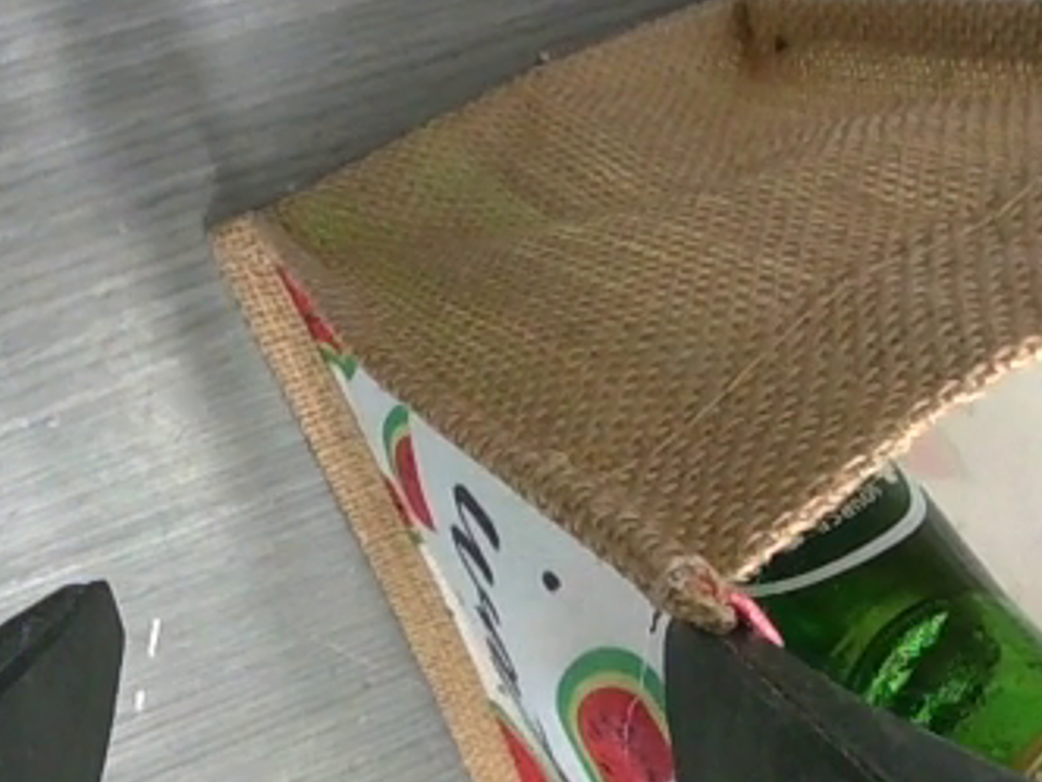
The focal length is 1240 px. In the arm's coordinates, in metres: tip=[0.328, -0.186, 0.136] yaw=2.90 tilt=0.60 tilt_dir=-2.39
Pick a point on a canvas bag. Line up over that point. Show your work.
Canvas bag: at (789, 240)
Where the gripper would land: (184, 336)
Gap right in the picture ~ 0.067 m
Gap up in the picture ~ 0.037 m
Picture right, in the arm's axes = (cos(yaw), sin(yaw)) = (cos(2.90), sin(2.90)) = (-0.971, 0.239)
Picture up, in the arm's axes = (-sin(yaw), cos(yaw)) = (-0.239, -0.971)
Move = gap right * picture right + gap up * picture up = 0.067 * (-0.971, 0.239) + 0.037 * (-0.239, -0.971) = (-0.074, -0.020) m
Target = tip + move = (0.328, -0.186) + (-0.074, -0.020) = (0.254, -0.206) m
Length of the move = sqrt((-0.074)**2 + (-0.020)**2) = 0.077 m
Lined up before moving (within 0.02 m)? 0.077 >= 0.02, so no
